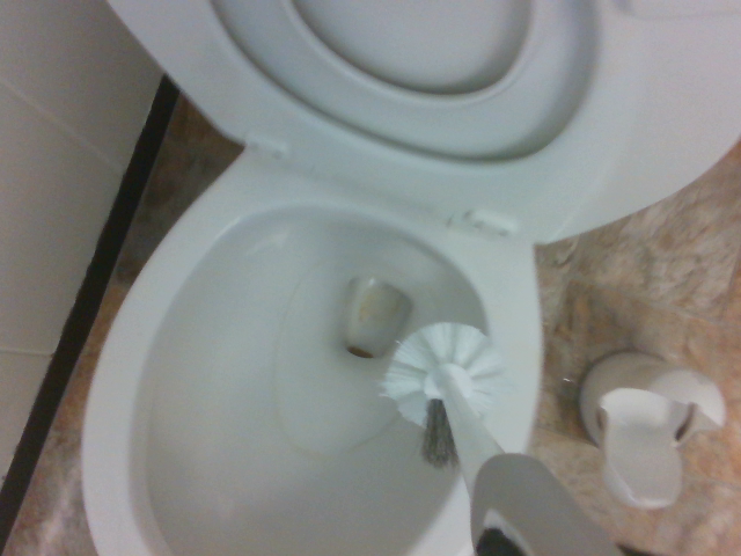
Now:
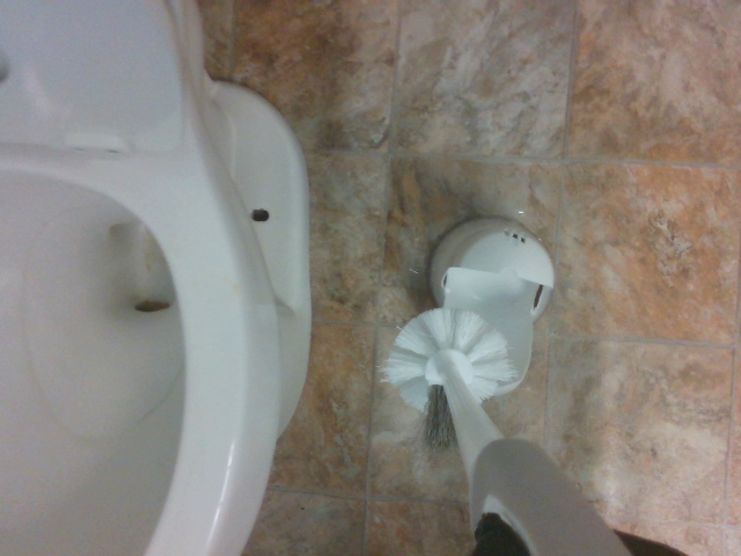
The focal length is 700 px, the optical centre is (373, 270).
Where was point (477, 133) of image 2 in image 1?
[650, 279]
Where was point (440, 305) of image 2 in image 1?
[585, 418]
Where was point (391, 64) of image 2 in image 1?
hidden
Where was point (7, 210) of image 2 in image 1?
[311, 244]
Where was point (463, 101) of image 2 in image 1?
[644, 248]
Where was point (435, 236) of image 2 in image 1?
[593, 356]
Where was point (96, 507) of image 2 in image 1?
[315, 510]
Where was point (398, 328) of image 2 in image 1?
[542, 429]
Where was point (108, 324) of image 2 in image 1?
[328, 355]
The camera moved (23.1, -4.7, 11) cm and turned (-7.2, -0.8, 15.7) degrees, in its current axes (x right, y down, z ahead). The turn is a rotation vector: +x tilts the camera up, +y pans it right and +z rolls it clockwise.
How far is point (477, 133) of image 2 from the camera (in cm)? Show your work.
In image 1: (650, 279)
Lens distortion: small
Corrected for the turn = (650, 279) rotated by (7.2, 0.8, -15.7) degrees = (645, 113)
Disparity in x = 645 - 477 = 168 px
Pixels from centre = 645 - 373 = 272 px
Depth = (focal length × move right - pixels from centre × move ahead) / disparity = (700 × 23.1 - 272 × 11) / 168 = (16170 - 2992) / 168 = 13178 / 168 = 78.4 cm
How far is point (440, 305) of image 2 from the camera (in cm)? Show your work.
In image 1: (585, 418)
Lens distortion: small
Corrected for the turn = (585, 418) rotated by (7.2, 0.8, -15.7) degrees = (613, 266)
Disparity in x = 613 - 440 = 173 px
Pixels from centre = 613 - 373 = 240 px
Depth = (focal length × move right - pixels from centre × move ahead) / disparity = (700 × 23.1 - 240 × 11) / 173 = (16170 - 2640) / 173 = 13530 / 173 = 78.2 cm
